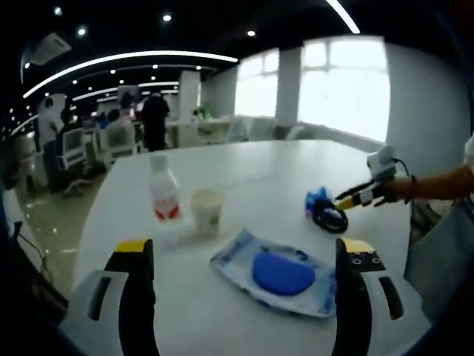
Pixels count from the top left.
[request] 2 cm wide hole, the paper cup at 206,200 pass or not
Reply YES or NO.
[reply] NO
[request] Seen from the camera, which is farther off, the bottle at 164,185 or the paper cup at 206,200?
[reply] paper cup
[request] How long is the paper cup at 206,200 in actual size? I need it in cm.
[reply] 9.2
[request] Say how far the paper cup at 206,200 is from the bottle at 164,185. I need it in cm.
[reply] 9.4
